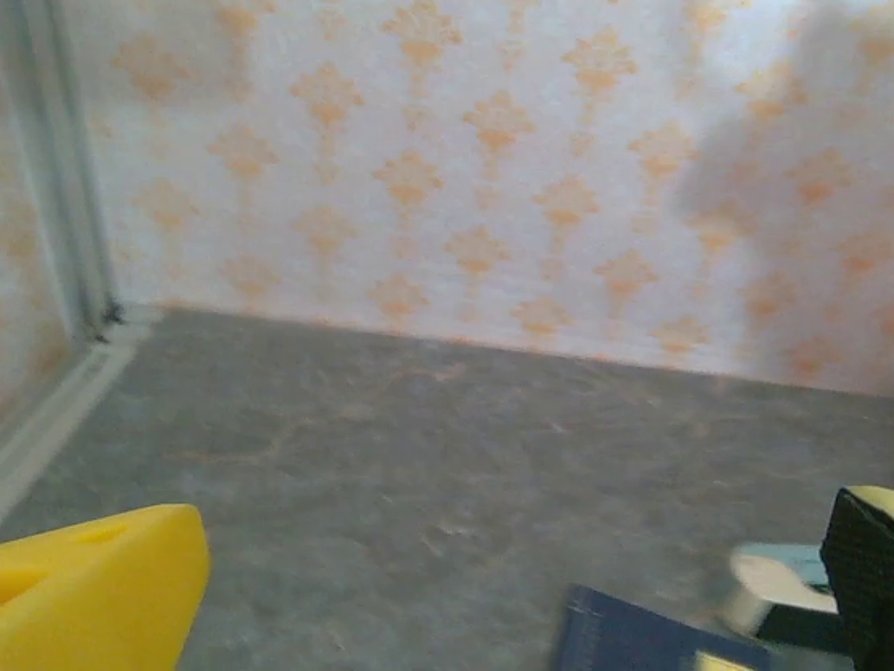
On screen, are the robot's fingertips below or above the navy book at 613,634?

above

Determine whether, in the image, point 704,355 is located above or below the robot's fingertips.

above

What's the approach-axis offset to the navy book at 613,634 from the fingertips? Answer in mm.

approximately 190 mm

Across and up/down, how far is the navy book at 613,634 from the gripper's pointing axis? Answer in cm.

6.2 cm right, 29.4 cm down

